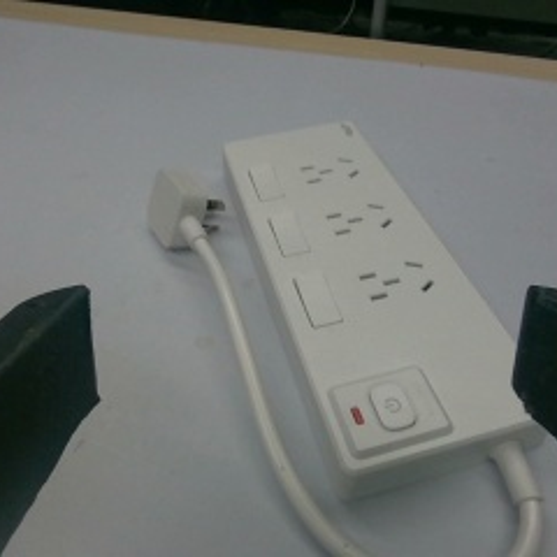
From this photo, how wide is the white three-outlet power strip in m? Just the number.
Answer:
0.087
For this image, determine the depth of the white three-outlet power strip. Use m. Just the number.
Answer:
0.207
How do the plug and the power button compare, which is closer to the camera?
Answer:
power button
